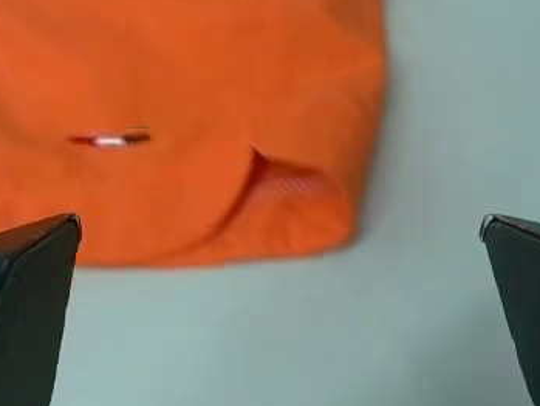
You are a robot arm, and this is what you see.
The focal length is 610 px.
Query: Estimate how far from the lens the point at x=164, y=227 is. I need it in metres.
Result: 0.187
Query: Estimate how far from the lens the point at x=135, y=169 is. I need it in metres.
Result: 0.203
Query: Estimate how far from the lens the point at x=531, y=332 is. I need it in metres.
Result: 0.091
Query: Estimate how far from the lens the point at x=65, y=152 is. I need it in metres.
Result: 0.219
Query: Estimate how far from the lens the point at x=13, y=120 is. I need it in metres.
Result: 0.236
Query: Estimate how far from the lens the point at x=276, y=267 is. I need it in metres.
Result: 0.170
Query: need distance the point at x=8, y=347 to the point at x=531, y=332
I need it in metres.
Result: 0.072
Query: The point at x=8, y=347 is how far from the camera (metres)?
Result: 0.068
